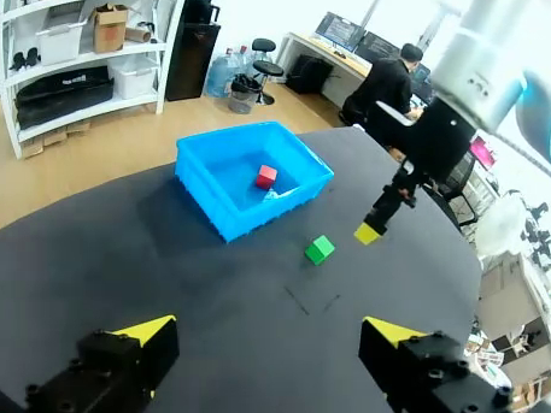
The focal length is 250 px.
Question: Please tell me the depth of the green cube at (320, 249) as seen from the camera. (in inches) Leave out the unit.
Answer: 14.9

Question: How big is the depth gap between the surface at (300, 124) and the blue plastic box at (222, 192)? (in inches) Leave out the unit.
Answer: 78.1

Question: closer to camera: the surface at (253, 258) or the red cube at (268, 175)?
Answer: surface at (253, 258)

Question: How far do you reckon the surface at (71, 193) is from the green cube at (320, 249)? (in inches) Leave out the unit.
Answer: 51.5

Question: Hey, which is nearer the camera, the surface at (422, 78) or the surface at (71, 193)?
Answer: surface at (71, 193)

Question: i need the depth for the surface at (276, 213)
(in inches) Leave out the unit.
Answer: 16.0

Question: does the surface at (77, 107) exceed 86 in in distance from the camera
Answer: No

Question: Distance of the surface at (303, 37) from the lens? (in inches) Leave out the unit.
Answer: 89.4

